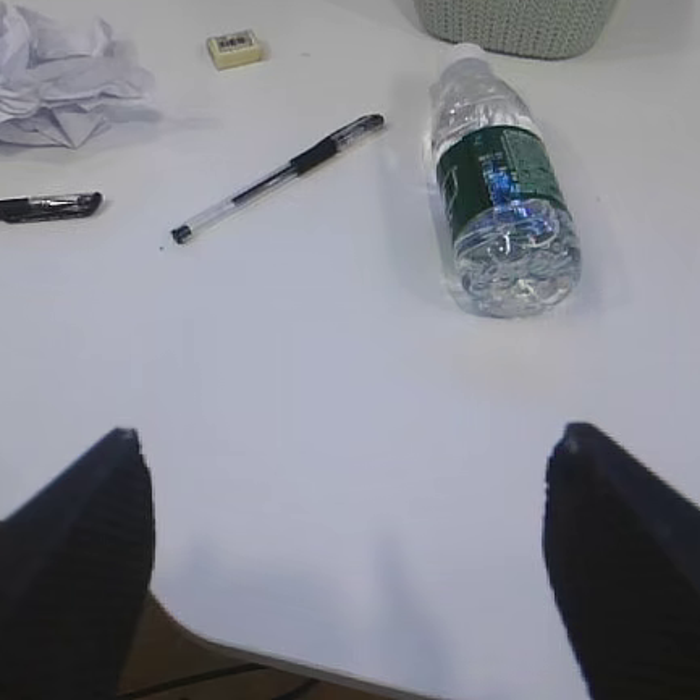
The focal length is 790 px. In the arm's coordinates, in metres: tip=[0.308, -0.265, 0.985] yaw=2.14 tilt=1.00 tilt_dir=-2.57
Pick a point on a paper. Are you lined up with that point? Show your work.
Paper: at (37, 81)
Where the gripper would land if lowered vertically: (336, 655)
Error right in the image: about -0.158 m
Error up in the image: about 0.279 m
Image right, in the arm's axes = (cos(yaw), sin(yaw)) = (cos(2.14), sin(2.14)) = (-0.539, 0.842)
Image up, in the arm's axes = (-sin(yaw), cos(yaw)) = (-0.842, -0.539)
Move = error right * image right + error up * image up = -0.158 * (-0.539, 0.842) + 0.279 * (-0.842, -0.539) = (-0.150, -0.283) m
Goal = tip + move = (0.308, -0.265) + (-0.150, -0.283) = (0.158, -0.548) m
Length of the move = sqrt((-0.150)^2 + (-0.283)^2) = 0.320 m
Lined up (within 0.02 m)? 0.320 >= 0.02, so no
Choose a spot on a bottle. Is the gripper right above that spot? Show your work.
Bottle: at (516, 243)
Where the gripper would land if lowered vertically: (336, 655)
Error right in the image: about 0.082 m
Error up in the image: about 0.163 m
Image right, in the arm's axes = (cos(yaw), sin(yaw)) = (cos(2.14), sin(2.14)) = (-0.539, 0.842)
Image up, in the arm's axes = (-sin(yaw), cos(yaw)) = (-0.842, -0.539)
Move = error right * image right + error up * image up = 0.082 * (-0.539, 0.842) + 0.163 * (-0.842, -0.539) = (-0.181, -0.019) m
Goal = tip + move = (0.308, -0.265) + (-0.181, -0.019) = (0.127, -0.284) m
Length of the move = sqrt((-0.181)^2 + (-0.019)^2) = 0.182 m
Lined up (within 0.02 m)? 0.182 >= 0.02, so no
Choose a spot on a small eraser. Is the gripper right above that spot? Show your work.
Small eraser: at (240, 49)
Where the gripper would land if lowered vertically: (336, 655)
Error right in the image: about -0.062 m
Error up in the image: about 0.366 m
Image right, in the arm's axes = (cos(yaw), sin(yaw)) = (cos(2.14), sin(2.14)) = (-0.539, 0.842)
Image up, in the arm's axes = (-sin(yaw), cos(yaw)) = (-0.842, -0.539)
Move = error right * image right + error up * image up = -0.062 * (-0.539, 0.842) + 0.366 * (-0.842, -0.539) = (-0.275, -0.249) m
Goal = tip + move = (0.308, -0.265) + (-0.275, -0.249) = (0.033, -0.514) m
Length of the move = sqrt((-0.275)^2 + (-0.249)^2) = 0.371 m
Lined up (within 0.02 m)? 0.371 >= 0.02, so no
